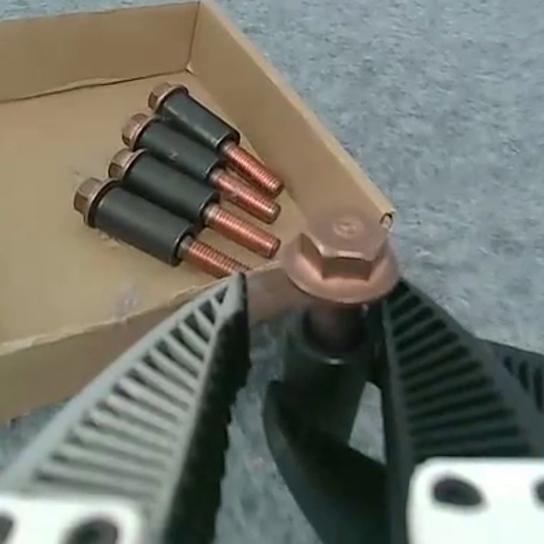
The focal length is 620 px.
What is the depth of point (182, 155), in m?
0.313
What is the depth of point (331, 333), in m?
0.118
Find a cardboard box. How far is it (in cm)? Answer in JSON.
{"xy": [17, 301], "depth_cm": 26.5}
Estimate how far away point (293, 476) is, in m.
0.125
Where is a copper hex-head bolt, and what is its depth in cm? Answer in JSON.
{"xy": [341, 261], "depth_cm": 11.3}
